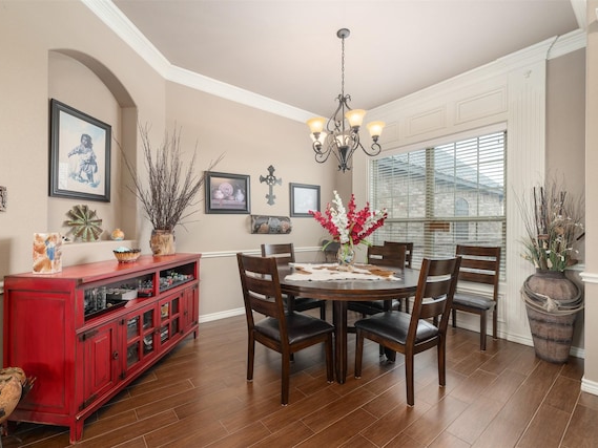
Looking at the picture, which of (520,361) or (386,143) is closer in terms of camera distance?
(520,361)

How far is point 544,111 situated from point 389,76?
5.34ft

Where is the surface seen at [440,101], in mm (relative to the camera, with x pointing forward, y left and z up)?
(3746, -1839, 1601)

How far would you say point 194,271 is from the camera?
2.94 m

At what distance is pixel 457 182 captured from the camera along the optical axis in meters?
3.67

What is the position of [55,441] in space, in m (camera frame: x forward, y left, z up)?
(1.52, 1.37, -1.22)

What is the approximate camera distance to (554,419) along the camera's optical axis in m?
1.84

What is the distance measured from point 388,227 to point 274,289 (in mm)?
2967

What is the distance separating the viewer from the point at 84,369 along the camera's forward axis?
156 centimetres

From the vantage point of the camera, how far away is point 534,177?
3.01 m

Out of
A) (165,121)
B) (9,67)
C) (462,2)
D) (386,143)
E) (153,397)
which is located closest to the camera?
(9,67)

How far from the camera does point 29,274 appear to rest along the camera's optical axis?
5.14 feet

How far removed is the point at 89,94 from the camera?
238 cm

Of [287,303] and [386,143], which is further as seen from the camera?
[386,143]

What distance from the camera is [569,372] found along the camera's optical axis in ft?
7.99

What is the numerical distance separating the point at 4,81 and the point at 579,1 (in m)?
4.10

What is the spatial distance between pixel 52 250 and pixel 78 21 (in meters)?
1.77

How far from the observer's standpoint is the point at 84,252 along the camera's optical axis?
2.14 m

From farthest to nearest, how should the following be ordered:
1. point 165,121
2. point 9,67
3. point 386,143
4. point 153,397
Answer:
point 386,143
point 165,121
point 153,397
point 9,67

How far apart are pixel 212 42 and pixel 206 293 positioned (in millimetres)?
2805

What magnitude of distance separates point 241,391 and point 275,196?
275 cm

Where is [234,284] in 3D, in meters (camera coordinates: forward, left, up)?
(3.76, 0.87, -0.82)

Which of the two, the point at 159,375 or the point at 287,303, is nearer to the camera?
the point at 159,375
